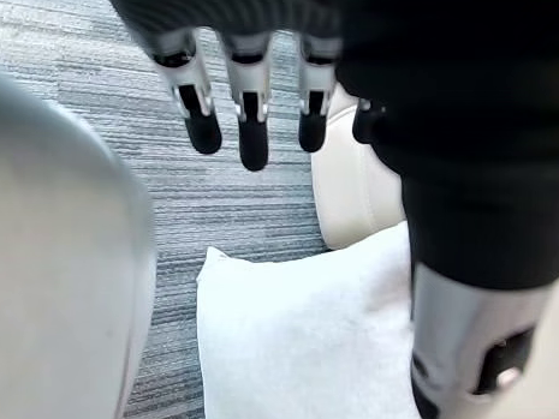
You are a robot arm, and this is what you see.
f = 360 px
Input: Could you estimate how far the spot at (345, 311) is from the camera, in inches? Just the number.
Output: 13.3
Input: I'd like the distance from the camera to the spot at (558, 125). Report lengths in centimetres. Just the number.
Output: 5.0
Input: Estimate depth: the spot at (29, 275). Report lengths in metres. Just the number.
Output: 0.124
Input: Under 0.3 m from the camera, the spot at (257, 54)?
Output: yes
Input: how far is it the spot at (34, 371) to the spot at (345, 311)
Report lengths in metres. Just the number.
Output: 0.259
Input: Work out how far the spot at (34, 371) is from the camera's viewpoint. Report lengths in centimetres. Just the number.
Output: 13.0
